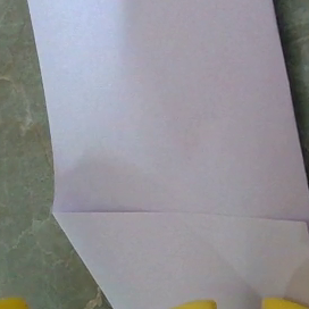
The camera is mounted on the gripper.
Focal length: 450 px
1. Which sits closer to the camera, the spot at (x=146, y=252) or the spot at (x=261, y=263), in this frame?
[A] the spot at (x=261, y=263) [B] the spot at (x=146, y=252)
A
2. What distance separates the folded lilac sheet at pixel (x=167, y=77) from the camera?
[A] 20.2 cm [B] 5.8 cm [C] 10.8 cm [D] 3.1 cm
C
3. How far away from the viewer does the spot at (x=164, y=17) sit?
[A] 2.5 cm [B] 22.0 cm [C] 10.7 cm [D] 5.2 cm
C
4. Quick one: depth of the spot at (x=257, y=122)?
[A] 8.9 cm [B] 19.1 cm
A
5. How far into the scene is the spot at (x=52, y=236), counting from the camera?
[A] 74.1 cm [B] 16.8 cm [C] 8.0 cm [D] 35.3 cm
B
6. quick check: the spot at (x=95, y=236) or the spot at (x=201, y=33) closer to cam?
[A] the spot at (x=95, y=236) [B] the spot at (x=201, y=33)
B
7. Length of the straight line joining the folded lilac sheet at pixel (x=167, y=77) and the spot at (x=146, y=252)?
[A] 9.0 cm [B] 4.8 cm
B
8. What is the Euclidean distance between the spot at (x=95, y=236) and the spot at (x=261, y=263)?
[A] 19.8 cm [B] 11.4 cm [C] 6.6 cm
C
